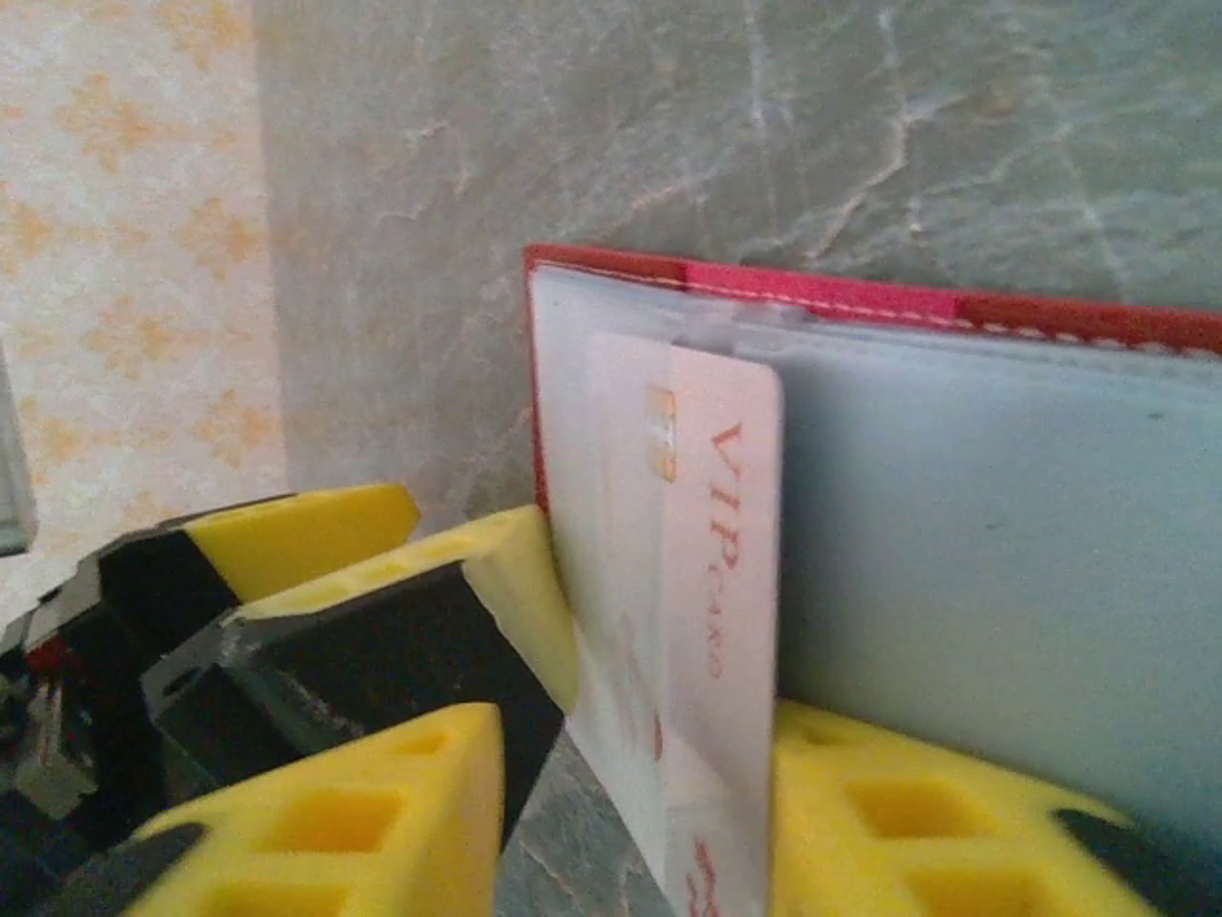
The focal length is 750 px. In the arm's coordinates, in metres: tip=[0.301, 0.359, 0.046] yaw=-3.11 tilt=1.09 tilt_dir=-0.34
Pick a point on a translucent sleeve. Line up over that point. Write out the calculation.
Translucent sleeve: pixel (993, 574)
Going straight down, the gripper lands at: (683, 716)
Offset right in the picture ≈ 0.036 m
Offset up in the picture ≈ 0.027 m
Picture right, in the arm's axes = (cos(yaw), sin(yaw)) = (cos(-3.11), sin(-3.11)) = (-1.000, -0.032)
Picture up, in the arm's axes = (-sin(yaw), cos(yaw)) = (0.032, -1.000)
Move = offset right × picture right + offset up × picture up = 0.036 × (-1.000, -0.032) + 0.027 × (0.032, -1.000) = (-0.035, -0.028) m
Goal = tip + move = (0.301, 0.359) + (-0.035, -0.028) = (0.266, 0.331) m
Length of the move = √((-0.035)² + (-0.028)²) = 0.045 m
Lined up before the move (within 0.02 m)? 0.045 ≥ 0.02, so no
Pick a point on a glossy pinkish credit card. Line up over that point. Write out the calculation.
Glossy pinkish credit card: pixel (722, 574)
Going straight down, the gripper lands at: (683, 716)
Offset right in the picture ≈ 0.011 m
Offset up in the picture ≈ 0.022 m
Picture right, in the arm's axes = (cos(yaw), sin(yaw)) = (cos(-3.11), sin(-3.11)) = (-1.000, -0.032)
Picture up, in the arm's axes = (-sin(yaw), cos(yaw)) = (0.032, -1.000)
Move = offset right × picture right + offset up × picture up = 0.011 × (-1.000, -0.032) + 0.022 × (0.032, -1.000) = (-0.010, -0.022) m
Goal = tip + move = (0.301, 0.359) + (-0.010, -0.022) = (0.291, 0.337) m
Length of the move = √((-0.010)² + (-0.022)²) = 0.024 m
Lined up before the move (within 0.02 m)? 0.024 ≥ 0.02, so no
